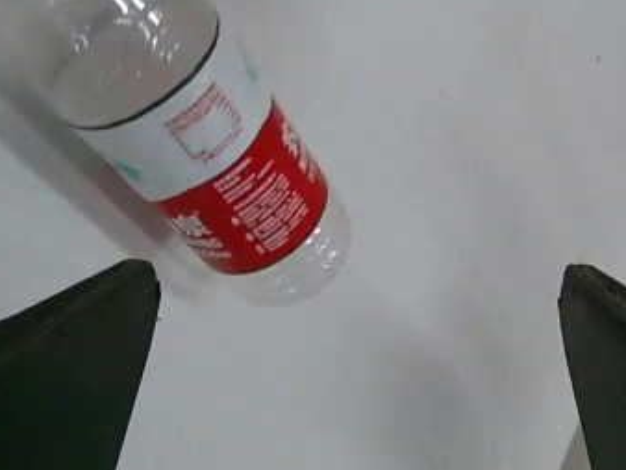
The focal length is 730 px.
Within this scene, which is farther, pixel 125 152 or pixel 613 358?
pixel 125 152

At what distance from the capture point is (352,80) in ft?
1.25

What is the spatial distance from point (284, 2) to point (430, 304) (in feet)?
0.83

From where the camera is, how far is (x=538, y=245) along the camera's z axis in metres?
0.62

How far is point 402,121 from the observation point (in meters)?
0.42

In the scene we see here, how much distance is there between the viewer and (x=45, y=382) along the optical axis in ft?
0.35

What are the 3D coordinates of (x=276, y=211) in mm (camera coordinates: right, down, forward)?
(-13, -9, 274)

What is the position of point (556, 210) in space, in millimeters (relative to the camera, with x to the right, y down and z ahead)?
(219, -22, 635)

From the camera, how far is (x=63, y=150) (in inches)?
10.77

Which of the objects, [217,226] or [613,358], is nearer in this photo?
[613,358]

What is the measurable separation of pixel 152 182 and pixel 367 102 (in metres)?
0.18

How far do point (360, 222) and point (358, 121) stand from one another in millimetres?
61

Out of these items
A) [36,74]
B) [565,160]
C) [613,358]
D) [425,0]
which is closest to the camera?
[613,358]

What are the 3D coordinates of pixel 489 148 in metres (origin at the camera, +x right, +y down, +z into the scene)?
(0.127, -0.062, 0.512)

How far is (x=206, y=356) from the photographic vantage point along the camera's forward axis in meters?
0.36

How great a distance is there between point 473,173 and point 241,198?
281 millimetres

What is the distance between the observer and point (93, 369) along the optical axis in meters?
0.12

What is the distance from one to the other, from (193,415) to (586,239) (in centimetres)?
48.5

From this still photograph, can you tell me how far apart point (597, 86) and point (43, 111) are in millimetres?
518

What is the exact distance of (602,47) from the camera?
616 mm

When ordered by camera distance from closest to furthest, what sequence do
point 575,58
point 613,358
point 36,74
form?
point 613,358
point 36,74
point 575,58

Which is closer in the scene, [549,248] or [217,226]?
[217,226]

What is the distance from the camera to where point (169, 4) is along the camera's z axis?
23.0 cm
